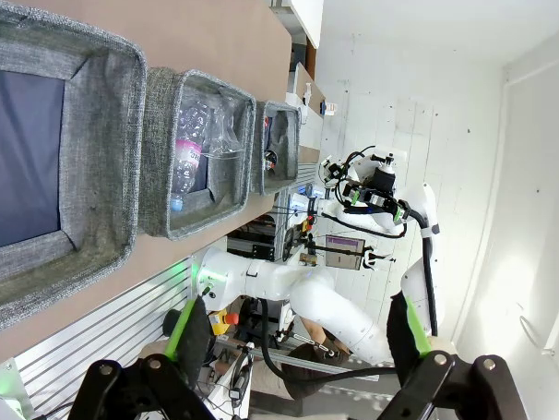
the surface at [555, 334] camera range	1.6 metres
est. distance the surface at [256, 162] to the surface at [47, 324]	0.5 metres
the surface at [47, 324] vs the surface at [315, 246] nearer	The surface at [47, 324]
